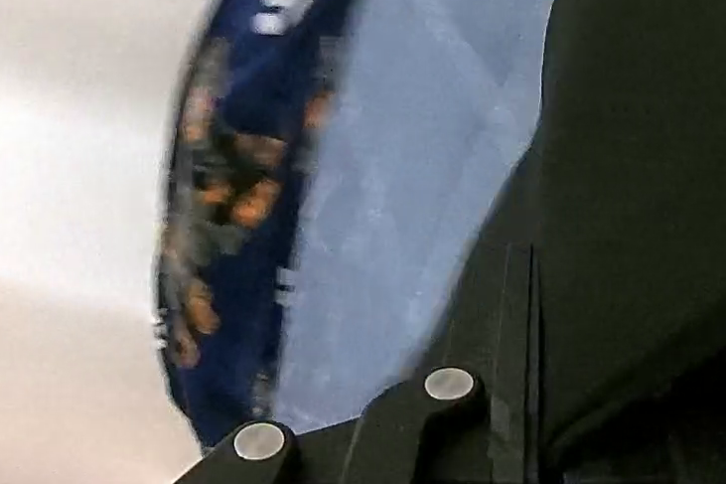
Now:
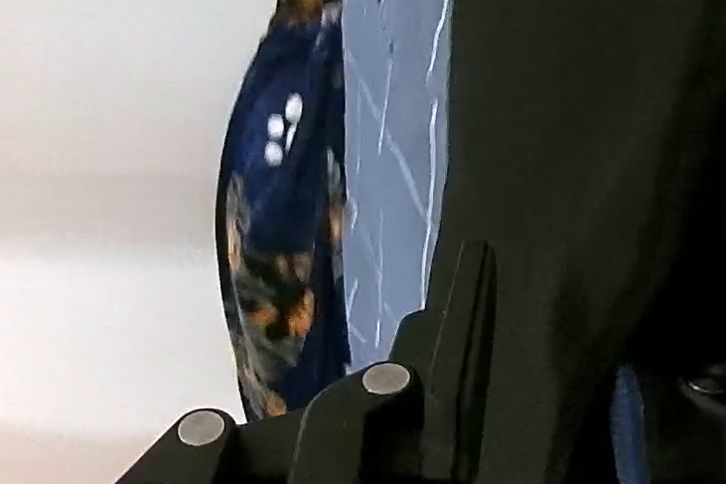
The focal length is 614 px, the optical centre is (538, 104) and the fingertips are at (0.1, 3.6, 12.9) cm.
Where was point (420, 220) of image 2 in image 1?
[475, 124]
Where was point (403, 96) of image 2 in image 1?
out of view
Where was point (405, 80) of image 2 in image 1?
out of view
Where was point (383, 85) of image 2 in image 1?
out of view
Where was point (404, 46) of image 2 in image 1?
out of view
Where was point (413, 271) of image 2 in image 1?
[442, 187]
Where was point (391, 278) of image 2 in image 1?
[402, 188]
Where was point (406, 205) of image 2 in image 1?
[456, 107]
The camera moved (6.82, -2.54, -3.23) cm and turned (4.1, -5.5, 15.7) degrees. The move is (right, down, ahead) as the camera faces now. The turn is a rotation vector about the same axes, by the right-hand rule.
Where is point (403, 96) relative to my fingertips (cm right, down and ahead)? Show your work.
In image 1: out of view, so can't triangulate
Depth by eye ≈ 31.4 cm
Right of the camera = (x - centre x) · depth / focal length = (403 - 538) · 31.4 / 614 = -6.9 cm
Down from the camera = (y - centre y) · depth / focal length = (96 - 104) · 31.4 / 614 = -0.4 cm
From the fingertips = (right, down, depth) - fingertips = (-6.9, -0.4, 31.4) - (0.1, 3.6, 12.9) = (-7.0, -4.0, 18.5) cm
Between the fingers? no
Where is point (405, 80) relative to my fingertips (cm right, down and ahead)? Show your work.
In image 1: out of view, so can't triangulate
Depth by eye ≈ 30.7 cm
Right of the camera ≈ -6.8 cm
Down from the camera ≈ -1.2 cm
From the fingertips = (right, down, depth) - fingertips = (-6.8, -1.2, 30.7) - (0.1, 3.6, 12.9) = (-6.9, -4.8, 17.8) cm
Between the fingers? no
